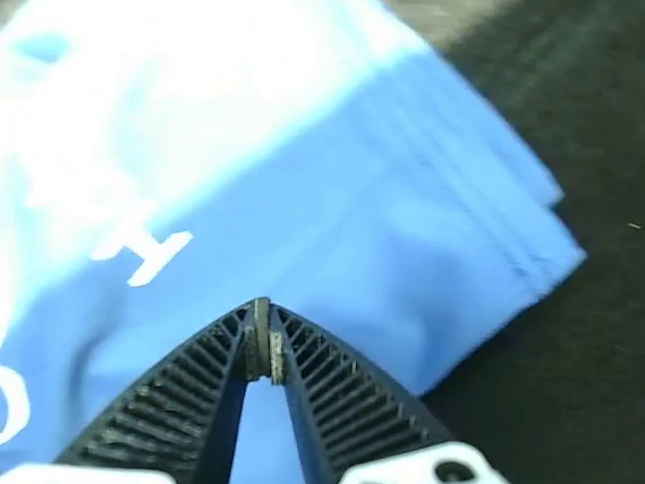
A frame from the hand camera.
From where this photo was taken, how far away is the surface at (517, 121) (cm)? Answer in a sentence. -> I'd say 16.5 cm.
Distance from camera to the blue shirt at (303, 184): does it exceed 8 cm? (yes/no) -> Yes
Camera distance of the surface at (139, 215) (cm)? Tell me briefly. -> Somewhere near 16.8 cm.
Tell me how far into the scene the surface at (560, 327) sits, measured from the camera. I need it in cm. Tell me briefly. -> Looks like 18.1 cm.
Depth reading at the surface at (240, 31) (cm)? Tell me briefly. -> Depth: 15.7 cm.
For this image, determine the depth of the surface at (325, 95). I need it in cm. Answer in a sentence. -> It's 16.1 cm away.
